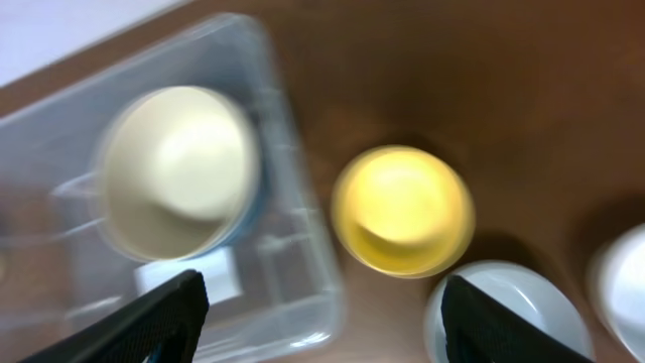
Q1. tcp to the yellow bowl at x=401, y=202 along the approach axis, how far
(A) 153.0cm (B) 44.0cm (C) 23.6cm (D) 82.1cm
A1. (C)

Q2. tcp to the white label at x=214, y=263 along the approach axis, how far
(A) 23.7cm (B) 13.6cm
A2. (A)

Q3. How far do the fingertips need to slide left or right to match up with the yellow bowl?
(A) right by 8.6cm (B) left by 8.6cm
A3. (A)

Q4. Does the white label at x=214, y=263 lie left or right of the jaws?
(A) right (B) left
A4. (B)

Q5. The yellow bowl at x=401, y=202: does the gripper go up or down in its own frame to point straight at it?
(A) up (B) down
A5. (B)

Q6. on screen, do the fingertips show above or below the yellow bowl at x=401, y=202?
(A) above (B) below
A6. (B)

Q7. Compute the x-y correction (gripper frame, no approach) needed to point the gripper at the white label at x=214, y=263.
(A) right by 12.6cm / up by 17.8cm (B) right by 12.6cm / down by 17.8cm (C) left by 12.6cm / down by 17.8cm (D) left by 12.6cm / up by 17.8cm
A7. (C)

